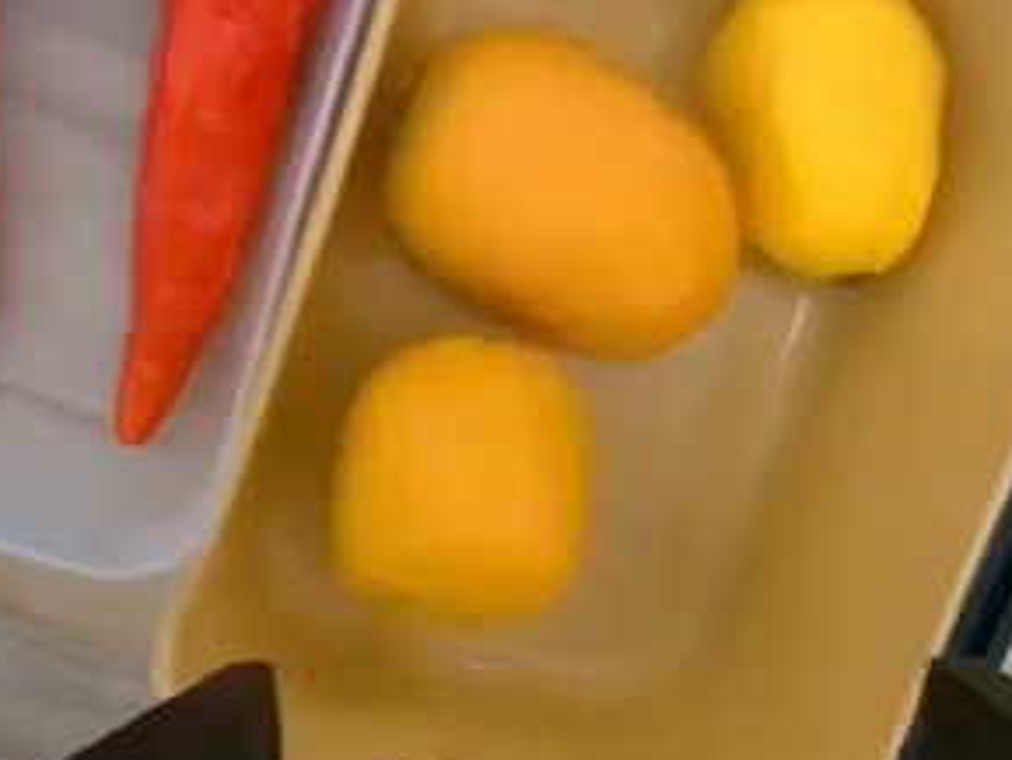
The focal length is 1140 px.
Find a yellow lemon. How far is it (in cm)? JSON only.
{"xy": [831, 110], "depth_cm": 22.9}
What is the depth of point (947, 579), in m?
0.224
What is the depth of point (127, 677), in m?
0.276
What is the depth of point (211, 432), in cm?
22.6
